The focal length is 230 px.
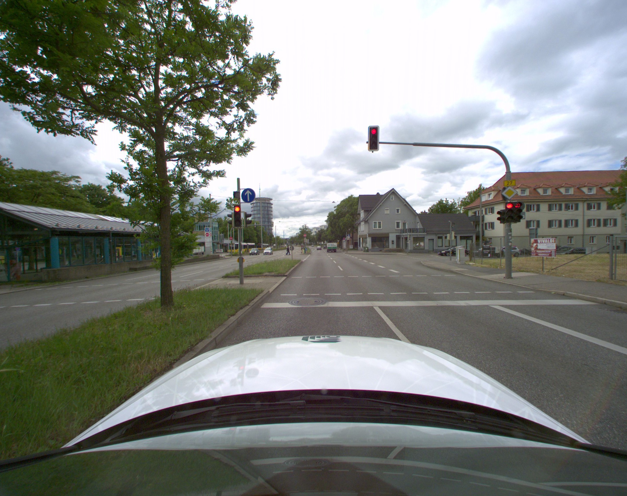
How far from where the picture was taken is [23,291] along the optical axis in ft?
35.4

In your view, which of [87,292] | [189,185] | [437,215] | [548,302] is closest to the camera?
[189,185]

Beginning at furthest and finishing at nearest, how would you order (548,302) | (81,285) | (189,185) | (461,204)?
1. (461,204)
2. (81,285)
3. (548,302)
4. (189,185)

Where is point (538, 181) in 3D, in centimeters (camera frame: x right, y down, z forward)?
(4115, -1207, 4379)

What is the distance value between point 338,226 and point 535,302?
57274 millimetres

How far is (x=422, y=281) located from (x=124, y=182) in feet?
32.6

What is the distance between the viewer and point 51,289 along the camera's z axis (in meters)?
10.9

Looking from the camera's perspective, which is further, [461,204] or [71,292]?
[461,204]

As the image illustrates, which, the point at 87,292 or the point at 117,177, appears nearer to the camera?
the point at 117,177

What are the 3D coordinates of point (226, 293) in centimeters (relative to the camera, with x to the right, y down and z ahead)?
(-236, 118, 604)

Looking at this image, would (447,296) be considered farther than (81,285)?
No

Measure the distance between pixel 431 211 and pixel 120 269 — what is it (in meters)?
54.7

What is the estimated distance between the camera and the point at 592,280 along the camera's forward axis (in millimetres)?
8426

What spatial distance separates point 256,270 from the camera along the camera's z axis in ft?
39.6

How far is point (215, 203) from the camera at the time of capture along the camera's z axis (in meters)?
5.66

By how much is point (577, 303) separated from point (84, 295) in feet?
50.6

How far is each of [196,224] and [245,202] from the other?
14.6 ft

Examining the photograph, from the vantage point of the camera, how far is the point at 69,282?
13.2 metres

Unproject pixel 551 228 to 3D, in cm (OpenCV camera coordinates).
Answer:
(4083, -309, 4108)

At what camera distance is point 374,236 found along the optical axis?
148 feet

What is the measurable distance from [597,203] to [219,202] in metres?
62.7

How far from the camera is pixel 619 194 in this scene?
2734 centimetres

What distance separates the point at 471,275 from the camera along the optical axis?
37.6 feet
